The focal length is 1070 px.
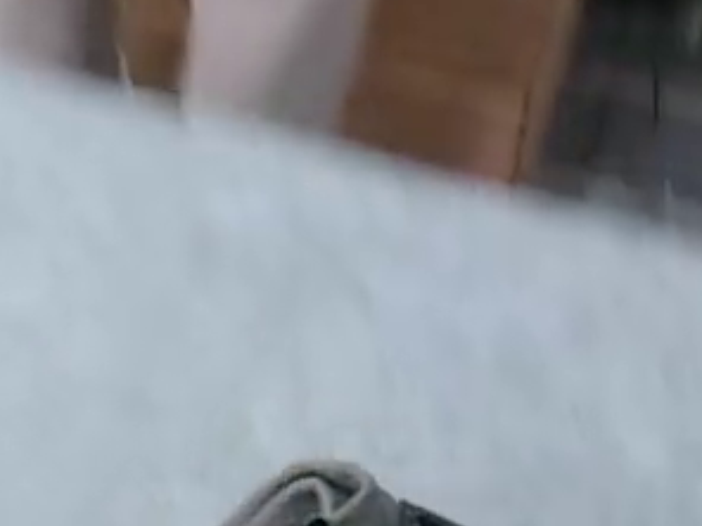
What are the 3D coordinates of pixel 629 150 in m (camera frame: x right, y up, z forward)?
(0.320, 0.130, 1.225)

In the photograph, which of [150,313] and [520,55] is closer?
[150,313]

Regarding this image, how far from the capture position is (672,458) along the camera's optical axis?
14.48 inches

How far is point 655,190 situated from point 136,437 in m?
0.912

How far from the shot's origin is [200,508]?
370mm

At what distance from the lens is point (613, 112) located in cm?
125.6

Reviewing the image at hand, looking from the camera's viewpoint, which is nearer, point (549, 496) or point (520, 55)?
point (549, 496)

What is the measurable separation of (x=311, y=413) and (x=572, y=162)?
888mm

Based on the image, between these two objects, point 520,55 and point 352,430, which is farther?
point 520,55

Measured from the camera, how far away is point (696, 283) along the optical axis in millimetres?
414

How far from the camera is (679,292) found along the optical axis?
0.411m

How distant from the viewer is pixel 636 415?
1.243 ft

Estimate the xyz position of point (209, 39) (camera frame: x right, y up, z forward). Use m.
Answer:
(-0.108, 0.173, 0.870)

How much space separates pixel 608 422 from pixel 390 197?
0.135m

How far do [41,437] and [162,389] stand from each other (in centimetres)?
4.4

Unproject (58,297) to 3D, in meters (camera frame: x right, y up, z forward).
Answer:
(-0.112, -0.014, 0.431)

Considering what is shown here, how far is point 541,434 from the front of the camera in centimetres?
37.7

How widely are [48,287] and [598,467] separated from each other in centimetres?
22.2

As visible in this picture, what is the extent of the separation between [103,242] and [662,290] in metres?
0.224

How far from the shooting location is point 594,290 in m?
0.415

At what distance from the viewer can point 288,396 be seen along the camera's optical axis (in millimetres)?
395
